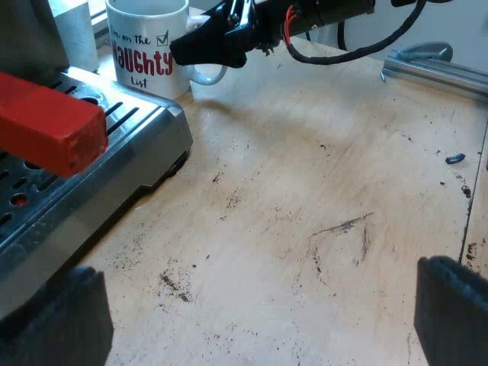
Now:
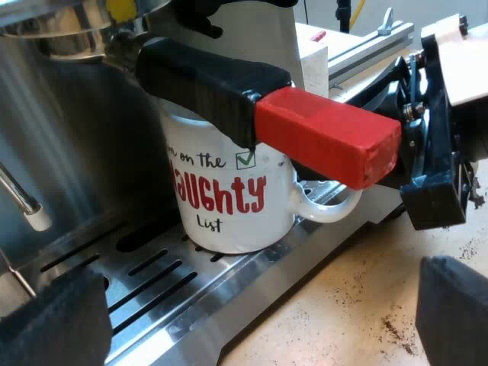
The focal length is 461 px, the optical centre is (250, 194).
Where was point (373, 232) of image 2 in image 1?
[150, 194]
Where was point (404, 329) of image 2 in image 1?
[180, 279]
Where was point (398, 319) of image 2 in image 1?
[174, 272]
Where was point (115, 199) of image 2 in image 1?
out of view
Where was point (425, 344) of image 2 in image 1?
on the gripper
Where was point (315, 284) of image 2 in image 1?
[94, 254]
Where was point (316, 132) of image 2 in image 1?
[15, 122]
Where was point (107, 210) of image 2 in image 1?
out of view
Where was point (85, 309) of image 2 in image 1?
on the gripper
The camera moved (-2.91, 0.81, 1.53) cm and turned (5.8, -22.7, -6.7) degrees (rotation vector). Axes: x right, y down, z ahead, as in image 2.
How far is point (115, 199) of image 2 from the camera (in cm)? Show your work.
In image 1: out of view, so can't triangulate
Depth ≈ 33.8 cm
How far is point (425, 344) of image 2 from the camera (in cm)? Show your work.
In image 1: it moves with the camera, so can't triangulate
Depth ≈ 11.5 cm
